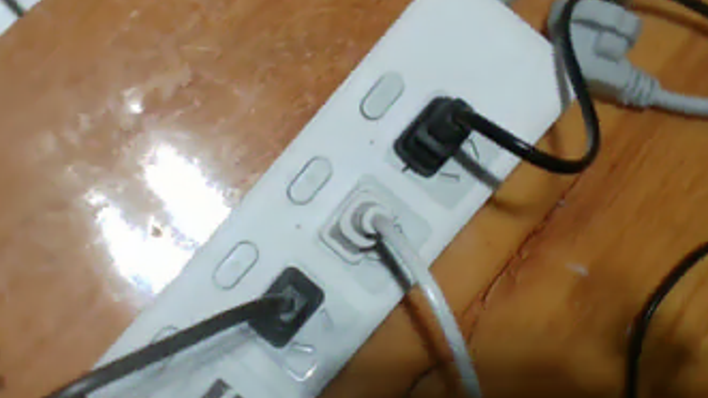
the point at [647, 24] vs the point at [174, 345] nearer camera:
the point at [174, 345]
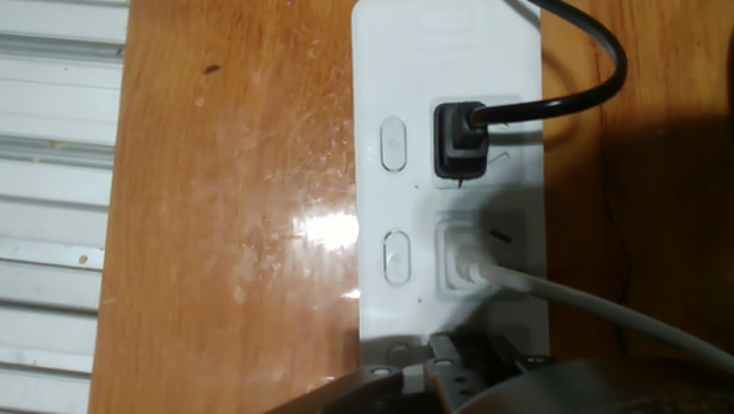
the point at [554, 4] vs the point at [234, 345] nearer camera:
the point at [554, 4]
